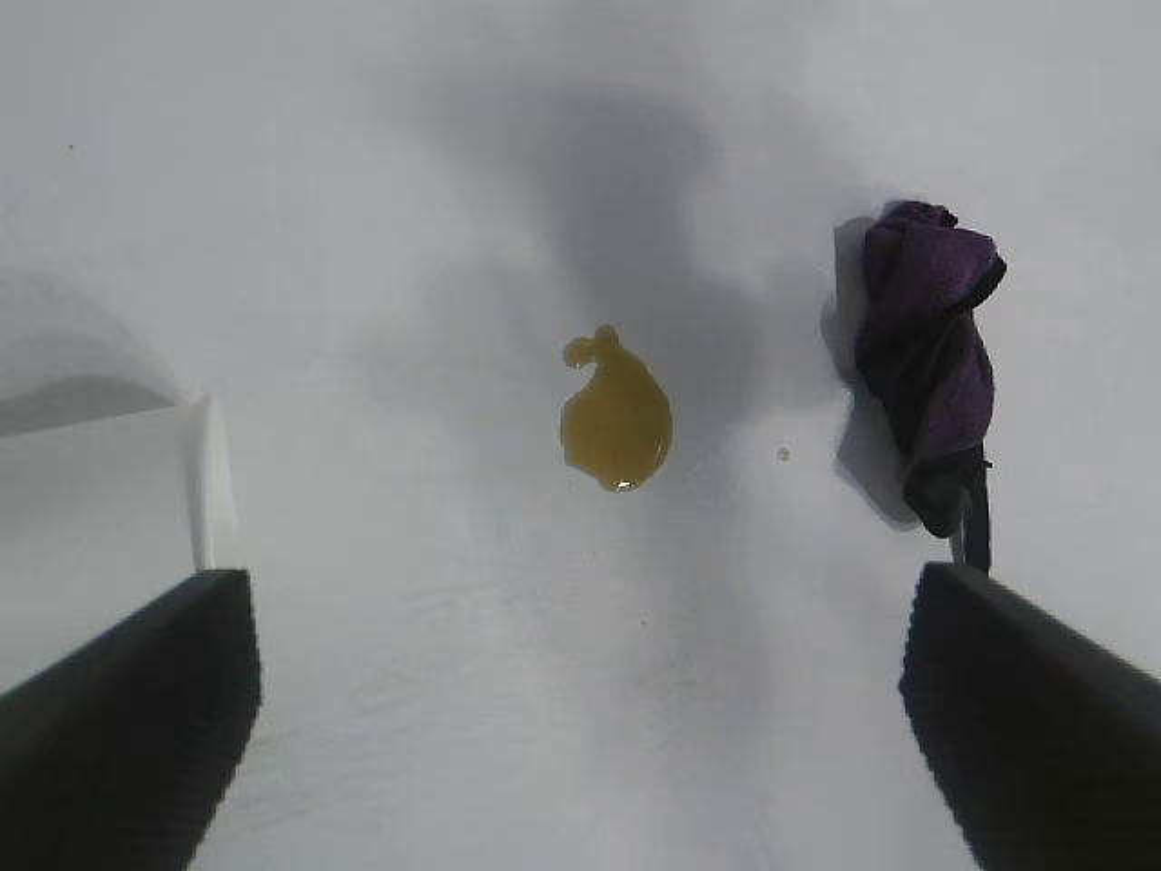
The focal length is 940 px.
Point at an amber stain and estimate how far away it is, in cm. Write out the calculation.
Location: (619, 421)
Edges: (616, 336), (616, 490)
Size in the image = 490 - 336 = 154 px
Actual size: about 5.6 cm
Depth = focal length * actual size / size in the image = 940 * 5.6 / 154 = 34.2 cm
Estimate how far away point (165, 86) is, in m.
0.269
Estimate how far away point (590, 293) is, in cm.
33.2
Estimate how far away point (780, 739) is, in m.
0.376
